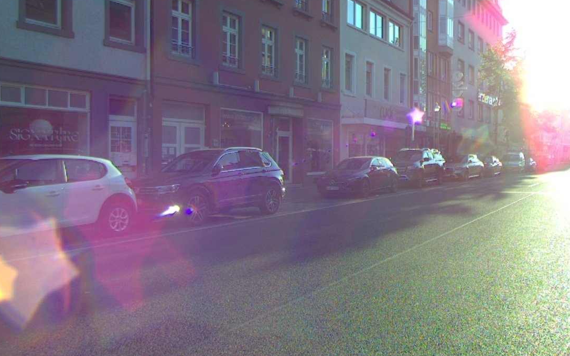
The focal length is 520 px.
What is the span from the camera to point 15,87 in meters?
12.6

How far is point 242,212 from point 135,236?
13.2 feet

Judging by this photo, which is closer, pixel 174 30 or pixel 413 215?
pixel 413 215

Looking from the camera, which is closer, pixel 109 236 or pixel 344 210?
pixel 109 236

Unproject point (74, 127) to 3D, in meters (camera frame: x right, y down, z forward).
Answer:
(-5.79, -1.35, 14.60)

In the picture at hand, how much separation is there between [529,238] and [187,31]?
41.9 feet

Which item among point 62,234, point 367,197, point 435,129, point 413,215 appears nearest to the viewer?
point 62,234

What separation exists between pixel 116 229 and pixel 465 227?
21.4 ft

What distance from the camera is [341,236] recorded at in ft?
29.4

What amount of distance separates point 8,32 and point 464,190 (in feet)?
49.6

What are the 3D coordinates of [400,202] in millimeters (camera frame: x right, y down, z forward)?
(3301, 670, 14480)

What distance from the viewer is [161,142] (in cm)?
1671

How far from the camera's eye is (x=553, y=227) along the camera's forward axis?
9.78 m

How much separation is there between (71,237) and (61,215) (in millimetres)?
612

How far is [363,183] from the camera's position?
18.5 m

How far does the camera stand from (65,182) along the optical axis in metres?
8.97

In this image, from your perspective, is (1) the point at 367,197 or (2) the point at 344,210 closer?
(2) the point at 344,210

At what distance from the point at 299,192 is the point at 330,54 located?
28.6ft

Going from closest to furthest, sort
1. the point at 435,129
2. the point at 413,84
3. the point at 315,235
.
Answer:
the point at 315,235
the point at 435,129
the point at 413,84

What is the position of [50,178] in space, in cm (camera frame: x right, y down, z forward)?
(-388, 0, 884)

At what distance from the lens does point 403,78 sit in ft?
108

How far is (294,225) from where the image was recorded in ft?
33.7

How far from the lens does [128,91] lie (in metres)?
15.2
